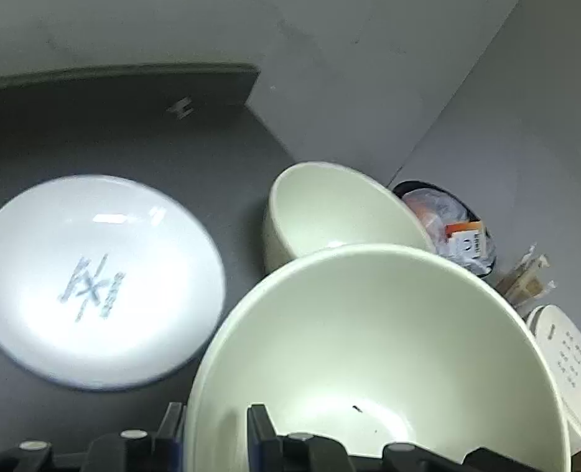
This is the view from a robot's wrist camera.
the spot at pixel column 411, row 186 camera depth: 0.848 m
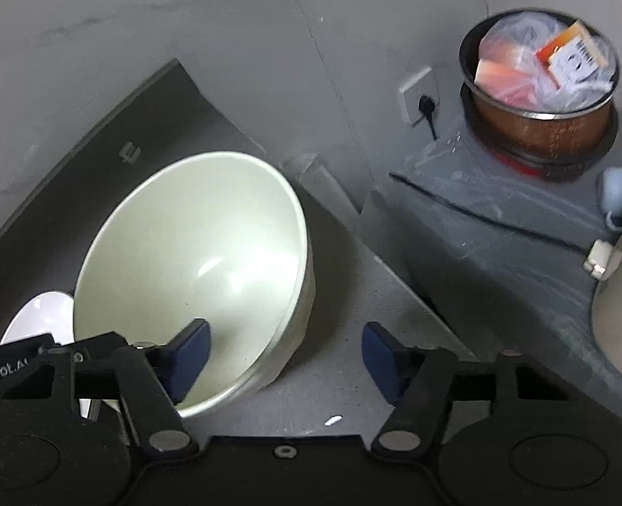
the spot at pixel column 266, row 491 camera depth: 0.048 m
